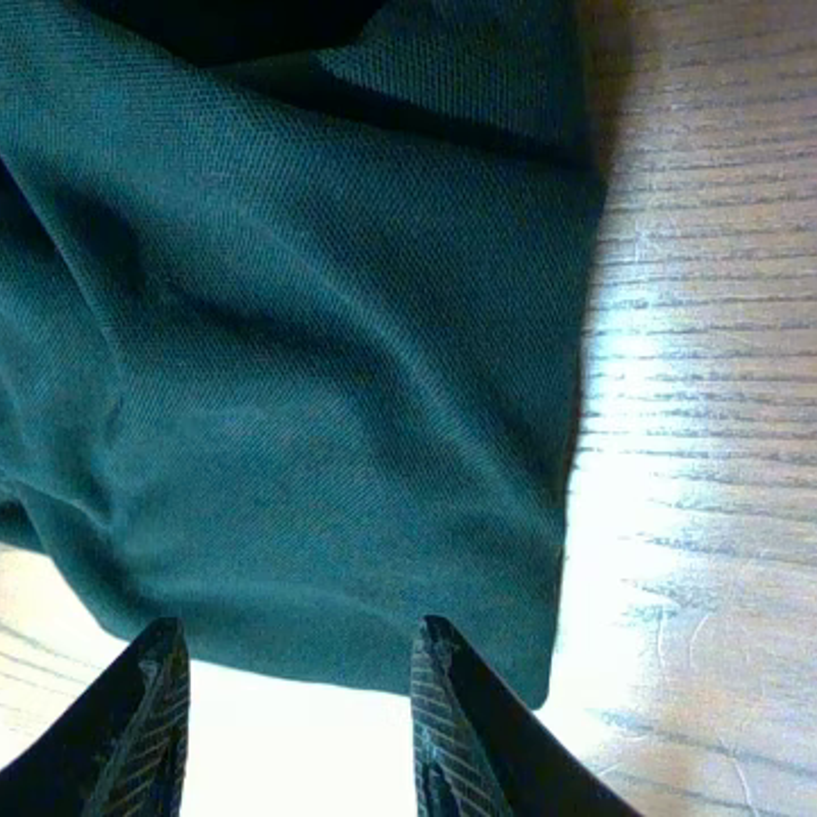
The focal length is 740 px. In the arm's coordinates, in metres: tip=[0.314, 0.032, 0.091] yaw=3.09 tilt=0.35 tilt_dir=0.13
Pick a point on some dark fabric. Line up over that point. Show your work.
Dark fabric: at (150, 287)
Where the gripper would land: (423, 410)
Gap right in the picture ≈ -0.061 m
Gap up in the picture ≈ 0.022 m
Picture right, in the arm's axes = (cos(yaw), sin(yaw)) = (cos(3.09), sin(3.09)) = (-0.999, 0.052)
Picture up, in the arm's axes = (-sin(yaw), cos(yaw)) = (-0.052, -0.999)
Move = gap right * picture right + gap up * picture up = -0.061 * (-0.999, 0.052) + 0.022 * (-0.052, -0.999) = (0.060, -0.025) m
Goal = tip + move = (0.314, 0.032) + (0.060, -0.025) = (0.374, 0.007) m
Length of the move = sqrt(0.060^2 + (-0.025)^2) = 0.065 m
Lined up already (within 0.02 m)? 0.065 >= 0.02, so no
